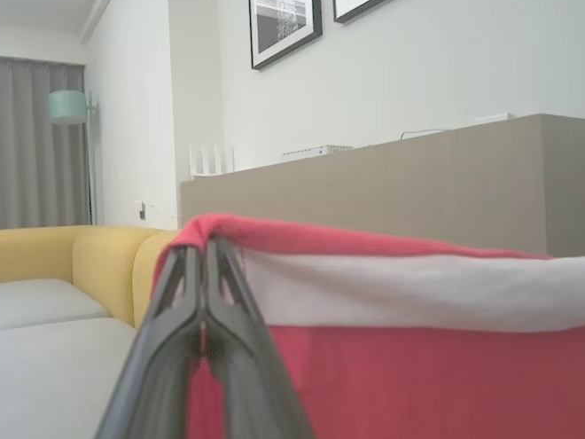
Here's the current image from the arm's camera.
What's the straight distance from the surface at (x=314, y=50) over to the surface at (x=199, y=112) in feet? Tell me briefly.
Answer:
Measured point to point, the surface at (x=314, y=50) and the surface at (x=199, y=112) are 2.4 feet apart.
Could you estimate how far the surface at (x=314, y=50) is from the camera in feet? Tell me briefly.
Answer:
The camera sees the surface at (x=314, y=50) at a depth of 5.2 feet.
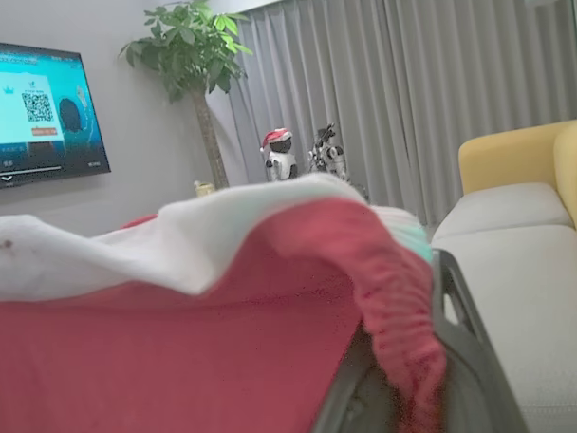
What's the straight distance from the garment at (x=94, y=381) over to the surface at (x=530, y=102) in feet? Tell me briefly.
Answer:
Measured point to point, the garment at (x=94, y=381) and the surface at (x=530, y=102) are 12.5 feet apart.
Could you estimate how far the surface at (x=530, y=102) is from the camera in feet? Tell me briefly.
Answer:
The camera sees the surface at (x=530, y=102) at a depth of 10.9 feet.
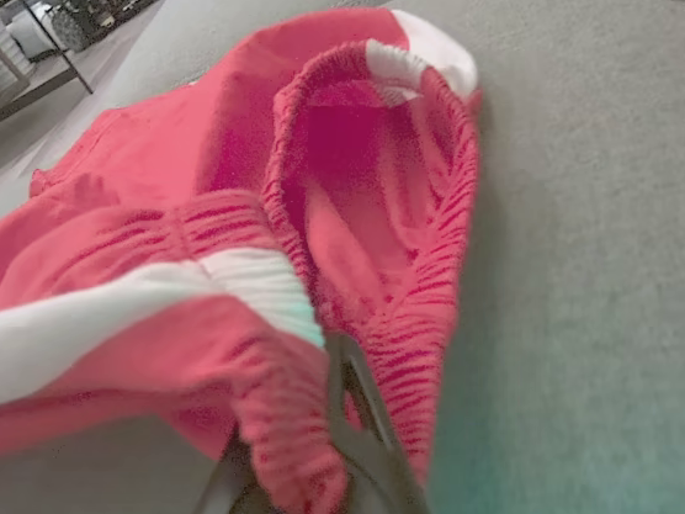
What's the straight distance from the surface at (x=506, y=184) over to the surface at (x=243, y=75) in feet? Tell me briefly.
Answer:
Measured point to point, the surface at (x=506, y=184) and the surface at (x=243, y=75) are 0.4 feet apart.
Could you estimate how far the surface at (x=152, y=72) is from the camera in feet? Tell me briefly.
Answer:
The camera sees the surface at (x=152, y=72) at a depth of 2.2 feet.
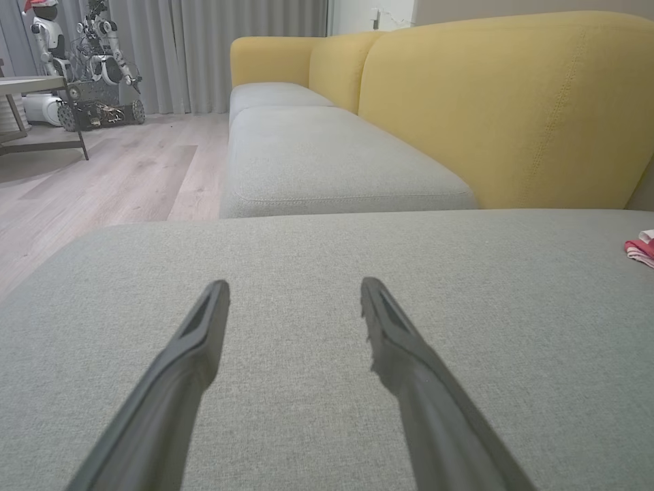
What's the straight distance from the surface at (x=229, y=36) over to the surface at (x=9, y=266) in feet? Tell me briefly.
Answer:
Measured point to point, the surface at (x=229, y=36) and the surface at (x=9, y=266) are 10.1 feet apart.
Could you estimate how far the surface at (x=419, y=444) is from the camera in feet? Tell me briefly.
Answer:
The camera sees the surface at (x=419, y=444) at a depth of 0.2 feet.
